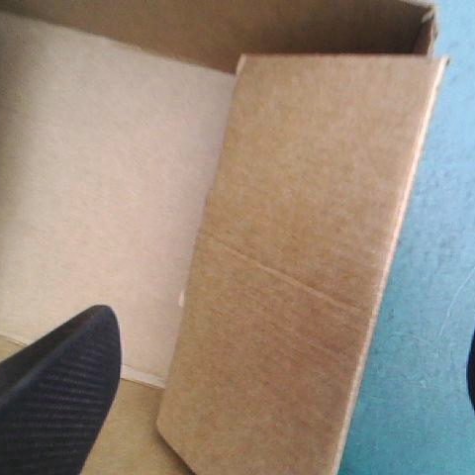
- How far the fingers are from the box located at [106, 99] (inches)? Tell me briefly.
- 8 inches, roughly.
